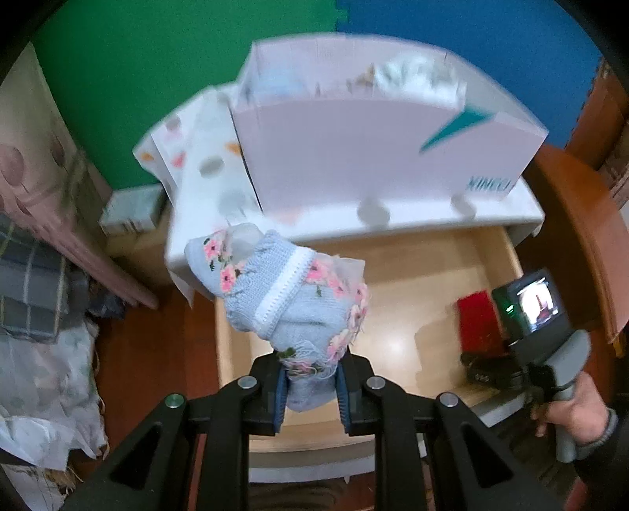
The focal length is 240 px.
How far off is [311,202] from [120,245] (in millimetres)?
587

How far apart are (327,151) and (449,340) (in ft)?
0.983

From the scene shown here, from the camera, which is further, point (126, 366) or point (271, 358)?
point (126, 366)

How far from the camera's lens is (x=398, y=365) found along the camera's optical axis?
292mm

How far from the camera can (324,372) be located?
91mm

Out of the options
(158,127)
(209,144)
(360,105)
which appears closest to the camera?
(360,105)

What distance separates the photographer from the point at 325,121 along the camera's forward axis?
14.1cm

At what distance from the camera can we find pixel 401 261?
1.160ft

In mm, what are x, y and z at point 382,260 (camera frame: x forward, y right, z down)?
(356, 109, -16)

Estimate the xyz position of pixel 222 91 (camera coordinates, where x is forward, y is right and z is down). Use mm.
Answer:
(344, -167, -339)

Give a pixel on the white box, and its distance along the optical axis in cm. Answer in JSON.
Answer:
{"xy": [377, 157], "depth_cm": 17.4}

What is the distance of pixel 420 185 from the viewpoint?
0.205 metres

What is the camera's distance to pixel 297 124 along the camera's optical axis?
0.142 m

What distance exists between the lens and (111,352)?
24.22 inches

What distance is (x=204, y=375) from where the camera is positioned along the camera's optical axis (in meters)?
0.592

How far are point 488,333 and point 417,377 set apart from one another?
0.114 m

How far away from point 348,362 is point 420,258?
31.0cm

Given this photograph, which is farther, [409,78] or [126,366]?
[126,366]
